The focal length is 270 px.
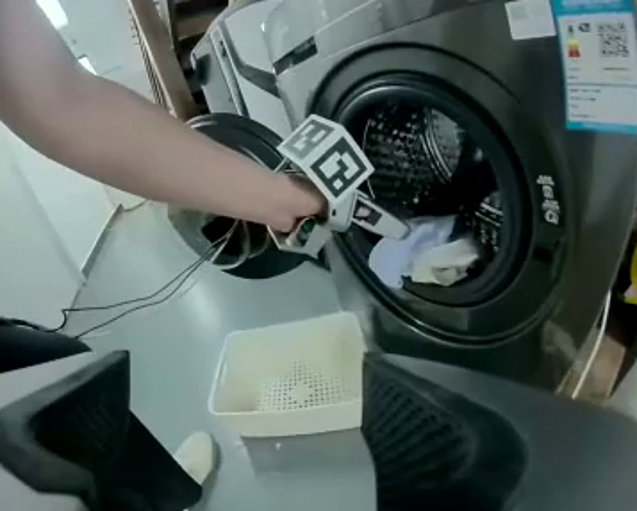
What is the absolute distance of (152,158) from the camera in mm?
204

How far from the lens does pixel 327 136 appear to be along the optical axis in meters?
0.278

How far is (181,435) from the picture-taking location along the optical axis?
0.618m

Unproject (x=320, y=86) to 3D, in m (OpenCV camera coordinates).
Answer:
(0.015, -0.286, 0.418)

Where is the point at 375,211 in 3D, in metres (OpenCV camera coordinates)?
(0.076, -0.056, 0.360)

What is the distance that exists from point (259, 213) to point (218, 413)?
474 mm

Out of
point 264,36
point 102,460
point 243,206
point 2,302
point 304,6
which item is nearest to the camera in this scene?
point 102,460

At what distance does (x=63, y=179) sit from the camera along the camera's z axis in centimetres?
175.5

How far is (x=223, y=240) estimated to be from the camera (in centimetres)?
64.9

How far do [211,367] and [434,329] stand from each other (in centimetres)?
69.2

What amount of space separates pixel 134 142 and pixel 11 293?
1.381 m

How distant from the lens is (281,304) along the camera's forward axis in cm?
106.2

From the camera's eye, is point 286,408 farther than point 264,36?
Yes

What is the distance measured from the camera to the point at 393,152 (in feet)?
2.250

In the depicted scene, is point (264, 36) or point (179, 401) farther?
point (179, 401)

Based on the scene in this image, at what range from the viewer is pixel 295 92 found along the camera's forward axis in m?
0.488

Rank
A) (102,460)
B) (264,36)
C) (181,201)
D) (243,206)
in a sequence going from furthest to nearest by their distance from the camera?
(264,36) > (243,206) > (181,201) > (102,460)

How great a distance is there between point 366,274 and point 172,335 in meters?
0.835

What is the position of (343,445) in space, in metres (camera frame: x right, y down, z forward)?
(0.077, 0.431, 0.572)

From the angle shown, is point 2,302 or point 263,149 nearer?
point 263,149

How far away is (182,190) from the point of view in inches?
9.35

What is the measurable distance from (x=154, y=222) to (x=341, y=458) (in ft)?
9.023

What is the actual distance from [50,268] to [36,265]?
145 mm
